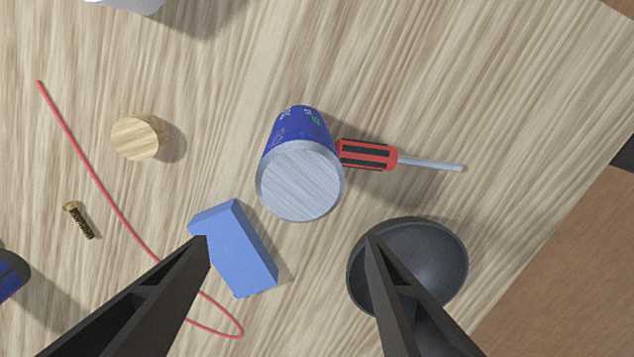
* **the block near column 235, row 249 distance to camera:** 0.311 metres
* **the can near column 300, row 168 distance to camera:** 0.165 metres
* **point column 93, row 284 distance to camera:** 0.350 metres
* **the bolt near column 78, row 218 distance to camera:** 0.307 metres
* **the bowl near column 418, row 254 distance to camera:** 0.353 metres
* **the cylinder near column 140, row 136 distance to camera:** 0.261 metres
